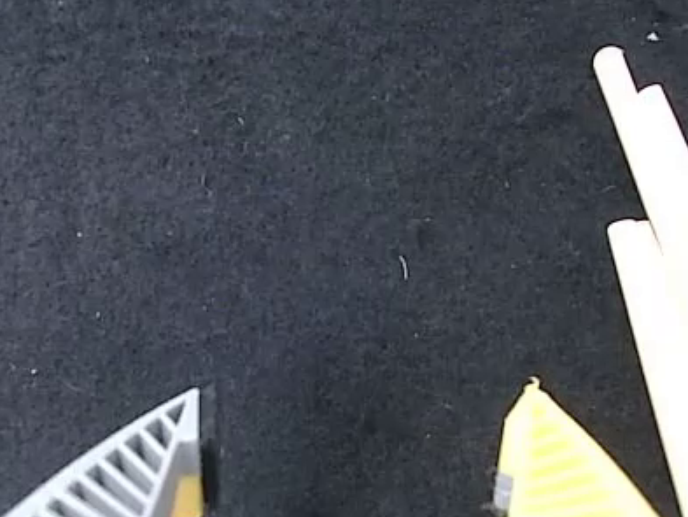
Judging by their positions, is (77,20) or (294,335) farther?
(77,20)

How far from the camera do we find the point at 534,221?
0.165 metres

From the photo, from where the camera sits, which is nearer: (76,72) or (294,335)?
(294,335)

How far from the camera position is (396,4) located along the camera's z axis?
7.22 inches

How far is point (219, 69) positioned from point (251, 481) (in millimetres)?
91

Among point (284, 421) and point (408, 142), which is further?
point (408, 142)

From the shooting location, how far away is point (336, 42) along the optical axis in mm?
180

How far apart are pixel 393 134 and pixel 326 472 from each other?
7.2 cm

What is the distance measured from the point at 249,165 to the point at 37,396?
0.065m

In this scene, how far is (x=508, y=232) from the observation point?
0.165 meters

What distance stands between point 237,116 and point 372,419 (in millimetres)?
72

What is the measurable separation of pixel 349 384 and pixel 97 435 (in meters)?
0.050

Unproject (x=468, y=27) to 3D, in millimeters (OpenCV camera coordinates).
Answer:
(27, -51, 181)

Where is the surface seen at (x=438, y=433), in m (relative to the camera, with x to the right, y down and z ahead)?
(0.018, 0.033, 0.151)

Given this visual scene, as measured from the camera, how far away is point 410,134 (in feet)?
0.566

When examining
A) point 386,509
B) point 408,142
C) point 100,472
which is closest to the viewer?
point 100,472

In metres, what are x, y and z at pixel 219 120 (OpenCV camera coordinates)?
(-0.027, -0.030, 0.174)

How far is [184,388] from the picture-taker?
15.3 cm

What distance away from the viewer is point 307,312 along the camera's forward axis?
0.521 ft

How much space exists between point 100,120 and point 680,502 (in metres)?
0.139

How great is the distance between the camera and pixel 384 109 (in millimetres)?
174

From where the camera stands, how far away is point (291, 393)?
15.3cm

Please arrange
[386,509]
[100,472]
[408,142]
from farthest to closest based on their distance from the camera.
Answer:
[408,142], [386,509], [100,472]
